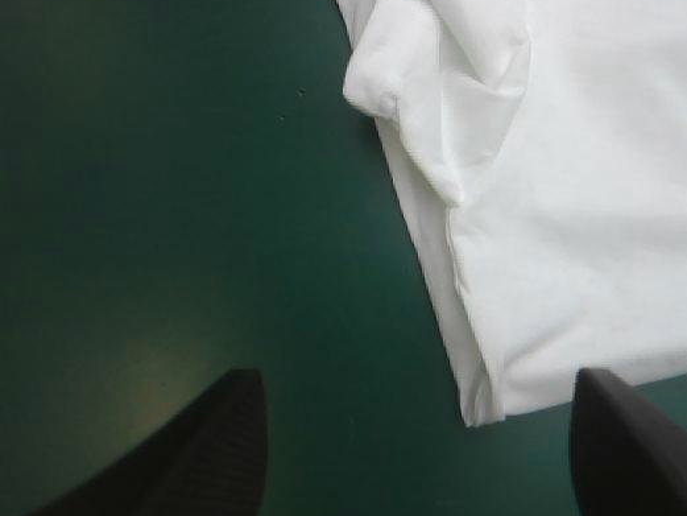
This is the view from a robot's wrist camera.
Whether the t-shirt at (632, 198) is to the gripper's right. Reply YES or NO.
YES
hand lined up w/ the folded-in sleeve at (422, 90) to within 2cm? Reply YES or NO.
NO
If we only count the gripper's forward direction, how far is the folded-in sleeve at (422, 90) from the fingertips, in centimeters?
about 15.8cm
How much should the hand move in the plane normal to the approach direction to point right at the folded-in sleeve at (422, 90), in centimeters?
0.2cm right, then 3.8cm up
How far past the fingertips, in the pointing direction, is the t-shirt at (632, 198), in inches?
about 6.7in
